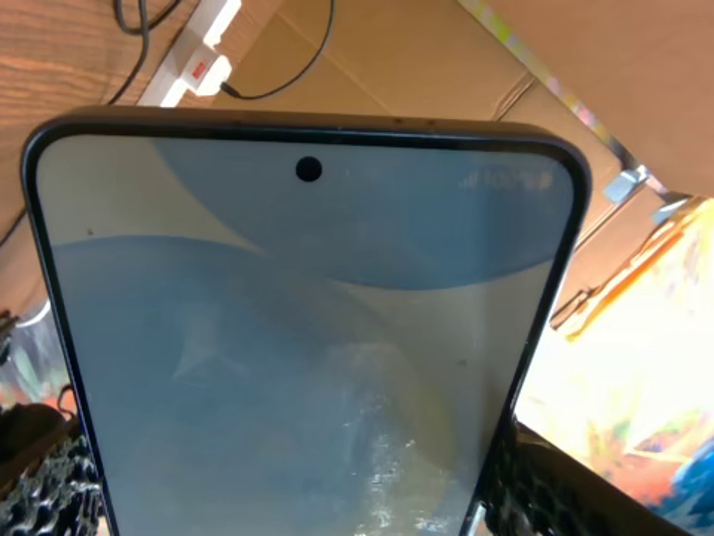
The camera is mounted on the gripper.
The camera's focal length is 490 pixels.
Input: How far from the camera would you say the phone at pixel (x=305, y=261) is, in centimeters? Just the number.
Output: 7.1
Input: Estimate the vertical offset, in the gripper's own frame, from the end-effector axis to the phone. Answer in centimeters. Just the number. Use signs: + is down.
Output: -4.2
